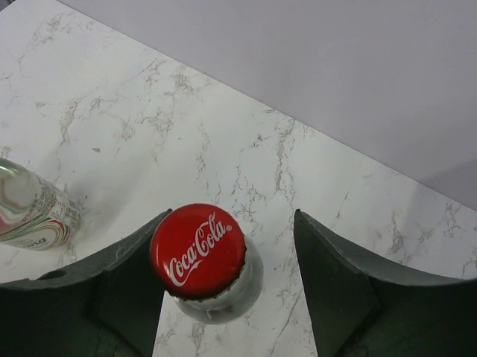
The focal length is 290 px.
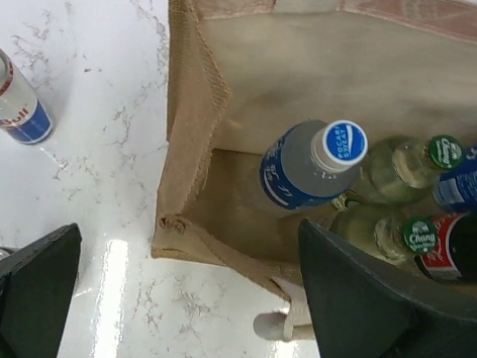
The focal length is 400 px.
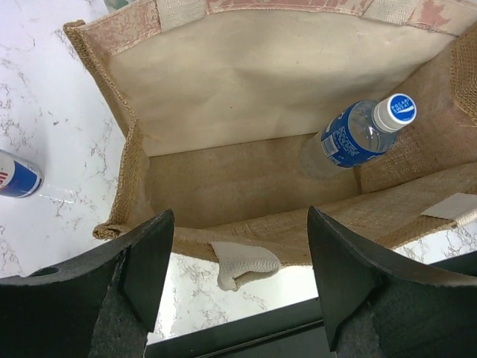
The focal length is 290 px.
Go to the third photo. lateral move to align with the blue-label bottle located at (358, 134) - Right: 0.118 meters
